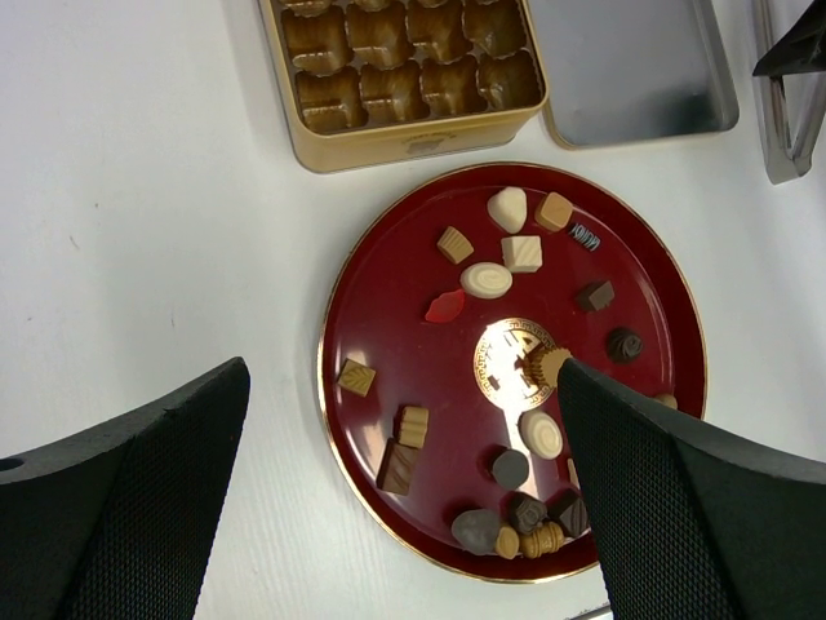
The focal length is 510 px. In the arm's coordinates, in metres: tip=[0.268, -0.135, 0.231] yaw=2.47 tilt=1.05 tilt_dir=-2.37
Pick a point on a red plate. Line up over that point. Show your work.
Red plate: pixel (391, 278)
Where the gripper would land: (343, 386)
Offset right in the picture: about 0.034 m
Offset up in the picture: about 0.077 m
Picture right, in the arm's axes = (cos(yaw), sin(yaw)) = (cos(2.47), sin(2.47)) = (-0.783, 0.622)
Picture up, in the arm's axes = (-sin(yaw), cos(yaw)) = (-0.622, -0.783)
Move = offset right * picture right + offset up * picture up = 0.034 * (-0.783, 0.622) + 0.077 * (-0.622, -0.783) = (-0.075, -0.039) m
Target = tip + move = (0.268, -0.135) + (-0.075, -0.039) = (0.193, -0.174) m
Distance to move = sqrt((-0.075)^2 + (-0.039)^2) = 0.085 m
Lined up to begin with (within 0.02 m)? 0.085 >= 0.02, so no
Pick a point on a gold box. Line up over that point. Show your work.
Gold box: pixel (389, 80)
Where the gripper would land: (343, 386)
Offset right in the picture: about 0.028 m
Offset up in the picture: about 0.217 m
Picture right, in the arm's axes = (cos(yaw), sin(yaw)) = (cos(2.47), sin(2.47)) = (-0.783, 0.622)
Picture up, in the arm's axes = (-sin(yaw), cos(yaw)) = (-0.622, -0.783)
Move = offset right * picture right + offset up * picture up = 0.028 * (-0.783, 0.622) + 0.217 * (-0.622, -0.783) = (-0.157, -0.152) m
Target = tip + move = (0.268, -0.135) + (-0.157, -0.152) = (0.111, -0.287) m
Distance to move = sqrt((-0.157)^2 + (-0.152)^2) = 0.219 m
Lined up to begin with (within 0.02 m)? 0.219 >= 0.02, so no
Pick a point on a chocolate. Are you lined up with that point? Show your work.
Chocolate: pixel (624, 342)
Where the gripper would land: (343, 386)
Offset right in the picture: about 0.214 m
Offset up in the picture: about 0.032 m
Picture right, in the arm's axes = (cos(yaw), sin(yaw)) = (cos(2.47), sin(2.47)) = (-0.783, 0.622)
Picture up, in the arm's axes = (-sin(yaw), cos(yaw)) = (-0.622, -0.783)
Move = offset right * picture right + offset up * picture up = 0.214 * (-0.783, 0.622) + 0.032 * (-0.622, -0.783) = (-0.187, 0.108) m
Target = tip + move = (0.268, -0.135) + (-0.187, 0.108) = (0.081, -0.027) m
Distance to move = sqrt((-0.187)^2 + 0.108^2) = 0.216 m
Lined up (within 0.02 m)? 0.216 >= 0.02, so no
